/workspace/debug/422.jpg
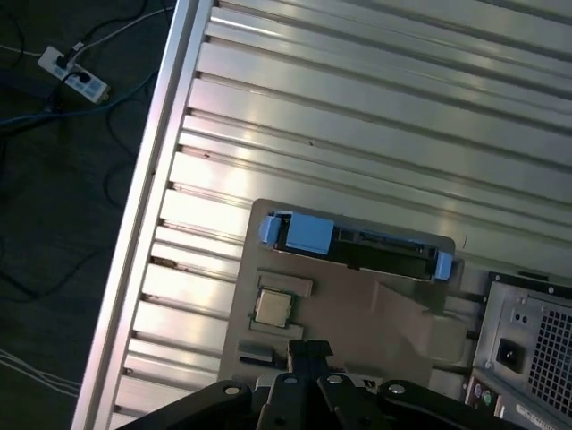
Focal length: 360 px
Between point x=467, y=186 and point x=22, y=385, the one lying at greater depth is point x=22, y=385.
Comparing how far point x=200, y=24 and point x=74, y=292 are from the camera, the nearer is point x=200, y=24.
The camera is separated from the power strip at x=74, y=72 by 116.2 cm.
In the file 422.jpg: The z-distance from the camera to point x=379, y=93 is 37.6 cm.
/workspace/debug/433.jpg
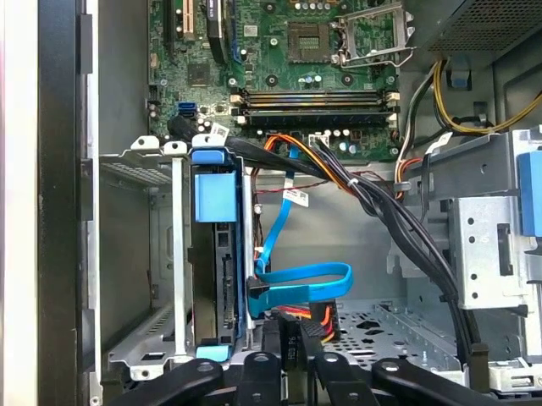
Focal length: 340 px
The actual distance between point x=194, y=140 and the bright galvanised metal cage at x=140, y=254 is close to 15.7 cm.
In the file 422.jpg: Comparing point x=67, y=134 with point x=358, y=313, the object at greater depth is point x=67, y=134.
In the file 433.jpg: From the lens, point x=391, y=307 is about 33.3 cm away.
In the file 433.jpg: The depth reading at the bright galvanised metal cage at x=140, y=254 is 29.7 cm.
